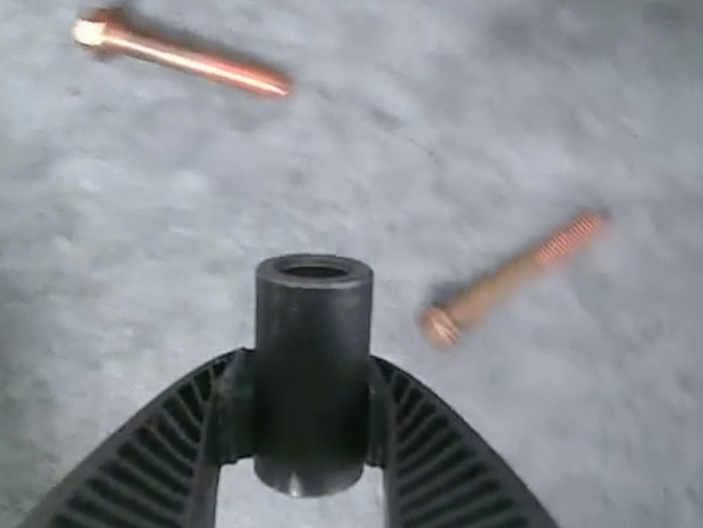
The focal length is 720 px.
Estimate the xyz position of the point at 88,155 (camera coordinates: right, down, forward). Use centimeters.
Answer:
(-9.8, -4.0, 26.7)

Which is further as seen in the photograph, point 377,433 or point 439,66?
point 439,66

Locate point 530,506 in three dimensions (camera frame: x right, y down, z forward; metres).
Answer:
(0.023, 0.031, 0.094)

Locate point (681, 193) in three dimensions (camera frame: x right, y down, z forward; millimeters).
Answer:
(114, -24, 255)

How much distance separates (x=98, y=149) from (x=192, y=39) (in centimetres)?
5.4

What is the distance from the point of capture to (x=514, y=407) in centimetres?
27.1

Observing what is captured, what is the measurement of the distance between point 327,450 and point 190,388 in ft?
0.083

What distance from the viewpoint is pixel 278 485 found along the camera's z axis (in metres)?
0.124

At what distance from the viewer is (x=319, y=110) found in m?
0.259

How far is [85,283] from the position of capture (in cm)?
27.5

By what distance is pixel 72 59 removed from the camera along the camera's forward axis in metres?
0.263

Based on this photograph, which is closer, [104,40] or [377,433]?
[377,433]

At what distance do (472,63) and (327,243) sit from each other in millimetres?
82

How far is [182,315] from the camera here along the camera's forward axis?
274 mm

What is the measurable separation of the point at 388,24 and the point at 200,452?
0.189 metres

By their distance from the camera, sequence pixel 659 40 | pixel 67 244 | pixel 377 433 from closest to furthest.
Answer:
pixel 377 433 → pixel 659 40 → pixel 67 244

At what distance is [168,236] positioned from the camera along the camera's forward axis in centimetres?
27.0

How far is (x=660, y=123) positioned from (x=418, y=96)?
8.3cm

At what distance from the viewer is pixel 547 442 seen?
27.2 centimetres

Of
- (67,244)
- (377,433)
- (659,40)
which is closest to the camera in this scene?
(377,433)

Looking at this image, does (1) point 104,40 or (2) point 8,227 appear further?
(2) point 8,227

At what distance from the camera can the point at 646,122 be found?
0.252 metres

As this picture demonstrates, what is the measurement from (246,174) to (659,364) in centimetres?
16.4
